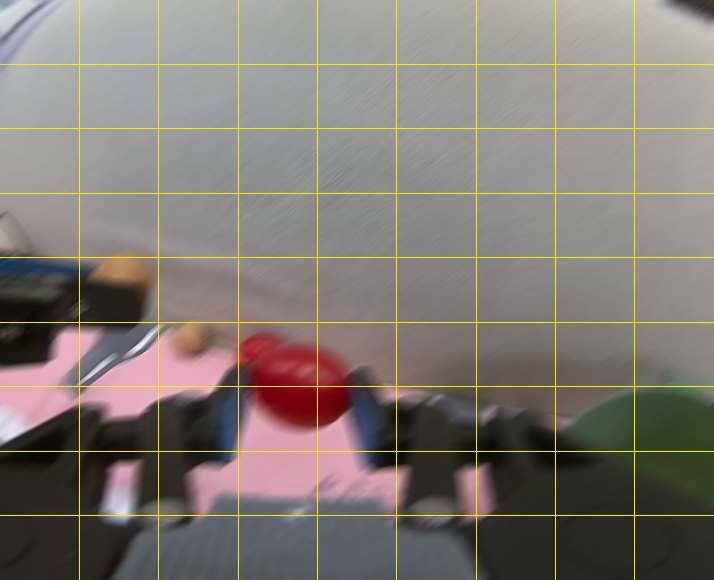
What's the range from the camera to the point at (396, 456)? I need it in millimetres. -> Around 98 millimetres.
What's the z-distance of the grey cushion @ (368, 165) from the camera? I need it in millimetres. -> It's roughly 259 millimetres from the lens.
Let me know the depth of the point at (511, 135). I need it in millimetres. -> Close to 236 millimetres.
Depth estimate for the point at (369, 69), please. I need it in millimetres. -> Close to 242 millimetres.
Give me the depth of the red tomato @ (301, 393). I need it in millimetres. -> The camera is 130 millimetres from the red tomato @ (301, 393).
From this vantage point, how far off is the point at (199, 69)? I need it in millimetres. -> Approximately 263 millimetres.
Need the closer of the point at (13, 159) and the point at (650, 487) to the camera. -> The point at (650, 487) is in front.
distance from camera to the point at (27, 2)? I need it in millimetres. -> That's 301 millimetres.
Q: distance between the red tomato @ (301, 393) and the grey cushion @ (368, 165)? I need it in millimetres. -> That's roughly 166 millimetres.
